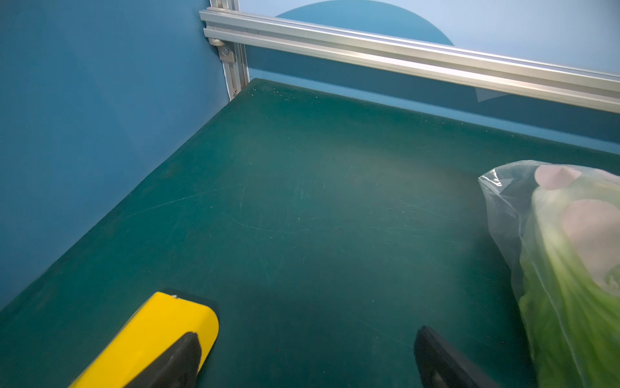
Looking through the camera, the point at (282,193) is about 0.238 metres away.
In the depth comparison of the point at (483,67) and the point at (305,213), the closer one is the point at (305,213).
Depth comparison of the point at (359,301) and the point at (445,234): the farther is the point at (445,234).
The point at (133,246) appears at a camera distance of 0.194 metres.
